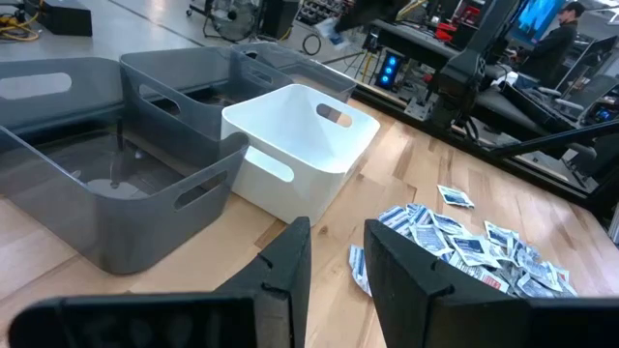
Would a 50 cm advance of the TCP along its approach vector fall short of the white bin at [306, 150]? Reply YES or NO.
NO
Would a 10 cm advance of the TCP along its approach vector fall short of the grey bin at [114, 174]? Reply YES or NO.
YES
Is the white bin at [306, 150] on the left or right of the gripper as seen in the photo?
left
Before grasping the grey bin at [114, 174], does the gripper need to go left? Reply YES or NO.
YES
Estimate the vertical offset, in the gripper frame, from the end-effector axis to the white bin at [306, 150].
7.4 cm down
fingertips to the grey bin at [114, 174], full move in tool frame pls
22.4 cm left, then 6.0 cm down, then 21.7 cm forward
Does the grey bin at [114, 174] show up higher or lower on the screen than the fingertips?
higher
